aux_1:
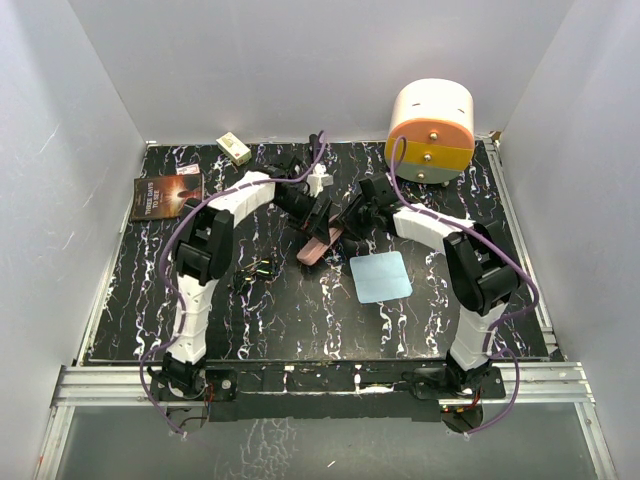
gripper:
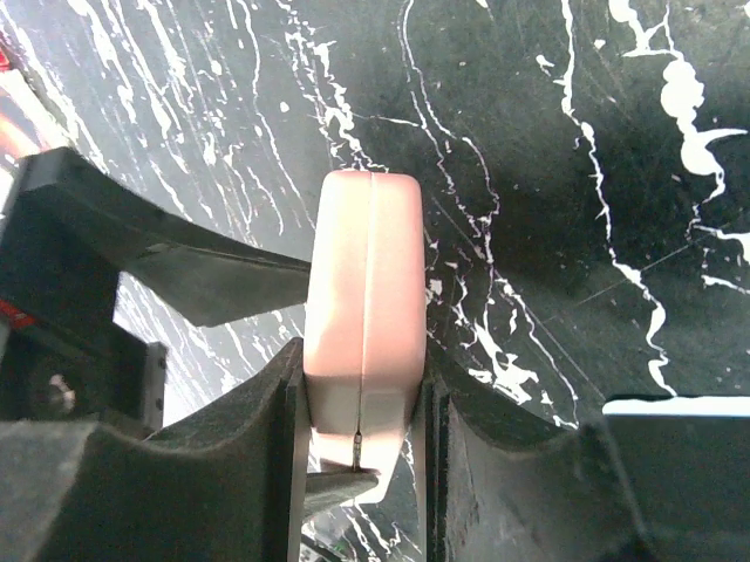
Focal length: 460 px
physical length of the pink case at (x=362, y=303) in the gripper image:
0.075 meters
